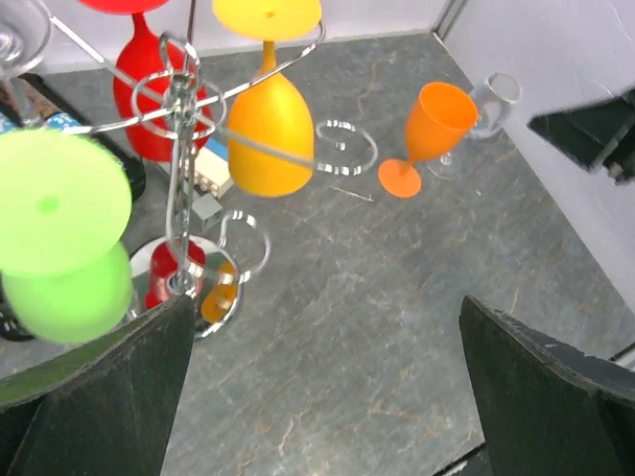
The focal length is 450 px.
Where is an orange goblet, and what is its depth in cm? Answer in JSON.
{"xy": [437, 110], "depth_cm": 63.0}
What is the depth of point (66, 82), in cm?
63.4
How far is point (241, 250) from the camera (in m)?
0.60
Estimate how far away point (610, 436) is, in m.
0.07
